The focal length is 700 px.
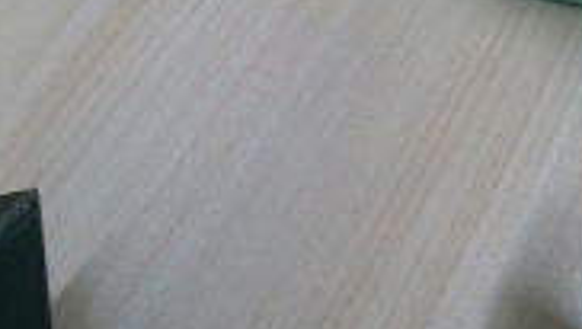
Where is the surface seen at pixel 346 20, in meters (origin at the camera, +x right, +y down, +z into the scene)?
(0.010, -0.027, 0.134)

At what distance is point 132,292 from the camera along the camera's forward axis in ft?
0.344

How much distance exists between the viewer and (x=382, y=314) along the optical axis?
105mm

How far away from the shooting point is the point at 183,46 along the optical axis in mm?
129

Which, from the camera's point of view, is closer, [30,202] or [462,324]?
[30,202]

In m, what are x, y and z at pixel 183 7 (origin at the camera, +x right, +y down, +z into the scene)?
(-0.021, -0.030, 0.134)

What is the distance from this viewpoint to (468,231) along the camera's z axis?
11.3cm

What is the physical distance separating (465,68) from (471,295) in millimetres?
44

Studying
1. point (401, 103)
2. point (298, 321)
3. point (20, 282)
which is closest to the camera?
point (20, 282)

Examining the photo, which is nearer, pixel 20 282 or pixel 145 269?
pixel 20 282

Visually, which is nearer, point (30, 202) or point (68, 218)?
point (30, 202)

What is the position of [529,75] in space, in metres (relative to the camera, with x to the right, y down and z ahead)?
(0.043, -0.016, 0.129)

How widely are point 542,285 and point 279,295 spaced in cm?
4.1

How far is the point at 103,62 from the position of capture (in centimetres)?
12.6

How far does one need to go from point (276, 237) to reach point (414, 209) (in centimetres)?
2.3

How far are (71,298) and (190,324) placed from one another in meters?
0.019

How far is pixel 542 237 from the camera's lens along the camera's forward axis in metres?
0.113

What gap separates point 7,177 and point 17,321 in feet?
0.133

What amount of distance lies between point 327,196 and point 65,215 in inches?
1.68

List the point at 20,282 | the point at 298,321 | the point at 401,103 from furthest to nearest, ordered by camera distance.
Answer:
the point at 401,103, the point at 298,321, the point at 20,282

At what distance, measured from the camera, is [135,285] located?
0.106 metres

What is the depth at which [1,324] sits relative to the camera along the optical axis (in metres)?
0.075

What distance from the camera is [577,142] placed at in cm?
12.2
